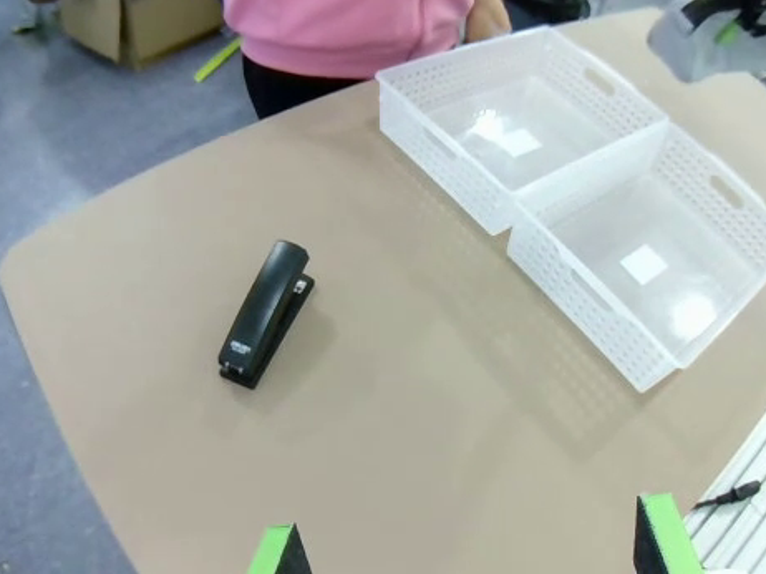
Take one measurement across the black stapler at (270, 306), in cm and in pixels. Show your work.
True size ≈ 11.9 cm
Endpoints: (231, 379), (302, 250)
Apparent size = sqrt((302 - 231)^2 + (379 - 250)^2) = 147 px
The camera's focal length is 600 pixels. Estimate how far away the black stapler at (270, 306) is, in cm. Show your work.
Distance = focal length * true size / apparent size = 600 * 11.9 / 147 = 48.6 cm
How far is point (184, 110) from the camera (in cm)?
192.6
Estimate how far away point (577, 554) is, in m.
0.451
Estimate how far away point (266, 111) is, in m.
0.904
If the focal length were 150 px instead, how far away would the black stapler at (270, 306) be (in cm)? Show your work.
Distance = focal length * true size / apparent size = 150 * 11.9 / 147 = 12.1 cm
